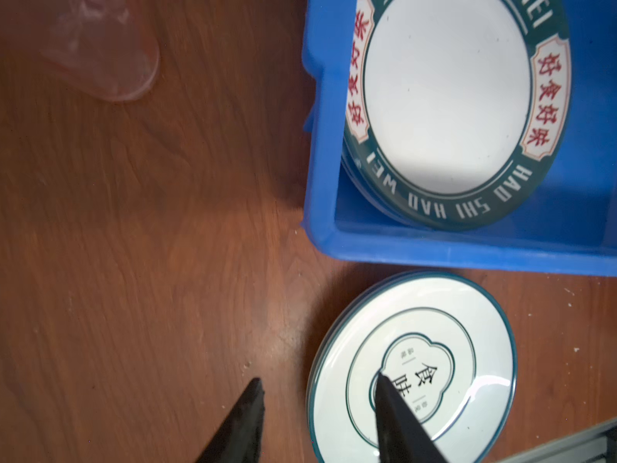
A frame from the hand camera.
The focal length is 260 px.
Operator: Splitting the photo down the middle, which half would be wrong to throw away if the part of the blue plastic bin at column 609, row 217 is needed, left or right?
Robot: right
Operator: If the plate at column 423, row 330 were shoved to the right across the picture, would it head toward the edge or the middle?
Robot: the edge
Operator: Does the left side of the frame lie nearer to the blue plastic bin at column 609, row 217 than the right side does?
Robot: no
